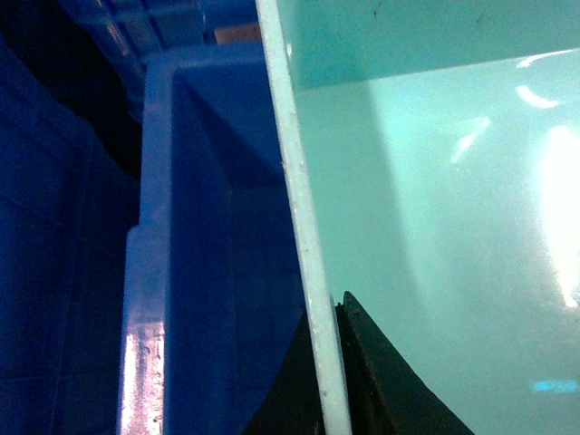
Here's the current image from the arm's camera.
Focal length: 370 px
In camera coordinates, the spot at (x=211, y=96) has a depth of 9 in.
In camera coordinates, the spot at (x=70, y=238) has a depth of 14 in.
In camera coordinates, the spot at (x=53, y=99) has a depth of 15 in.
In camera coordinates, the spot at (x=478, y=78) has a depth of 7 in.
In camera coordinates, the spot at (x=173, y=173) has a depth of 8 in.
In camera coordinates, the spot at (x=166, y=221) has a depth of 7 in.
